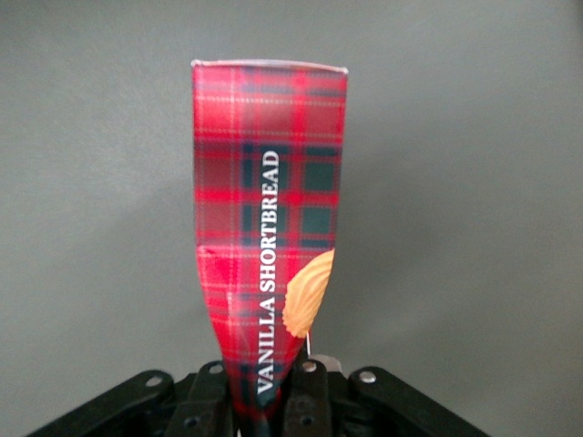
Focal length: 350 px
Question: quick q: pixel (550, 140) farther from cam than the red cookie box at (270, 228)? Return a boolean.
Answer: True

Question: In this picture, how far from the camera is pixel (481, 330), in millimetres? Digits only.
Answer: 350

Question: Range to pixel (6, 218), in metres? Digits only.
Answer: 0.269

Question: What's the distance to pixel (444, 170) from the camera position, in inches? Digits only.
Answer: 12.1

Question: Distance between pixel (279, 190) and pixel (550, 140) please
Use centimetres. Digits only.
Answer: 33.0

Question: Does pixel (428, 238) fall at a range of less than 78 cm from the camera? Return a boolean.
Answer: True

